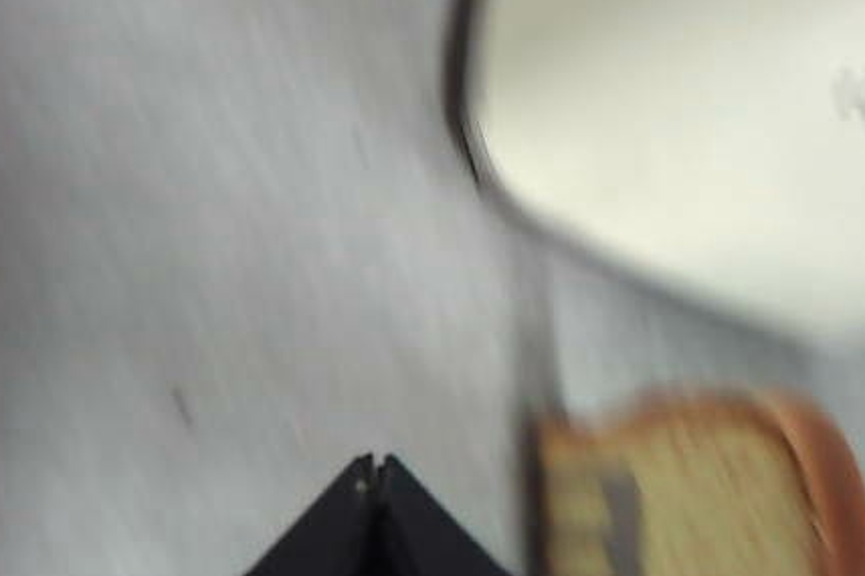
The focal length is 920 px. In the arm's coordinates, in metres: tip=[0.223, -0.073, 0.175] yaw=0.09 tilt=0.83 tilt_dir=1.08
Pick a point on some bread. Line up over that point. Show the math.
Bread: pixel (712, 532)
Where the gripper would land: (76, 561)
Error right in the image ≈ 0.154 m
Error up in the image ≈ 0.007 m
Image right, in the arm's axes = (cos(yaw), sin(yaw)) = (cos(0.09), sin(0.09)) = (0.996, 0.090)
Image up, in the arm's axes = (-sin(yaw), cos(yaw)) = (-0.090, 0.996)
Move = error right × image right + error up × image up = 0.154 × (0.996, 0.090) + 0.007 × (-0.090, 0.996) = (0.153, 0.021) m
New position = tip + move = (0.223, -0.073) + (0.153, 0.021) = (0.376, -0.052) m
Length of the move = √(0.153² + 0.021²) = 0.154 m
Lined up to begin with (within 0.02 m)? 0.154 ≥ 0.02, so no
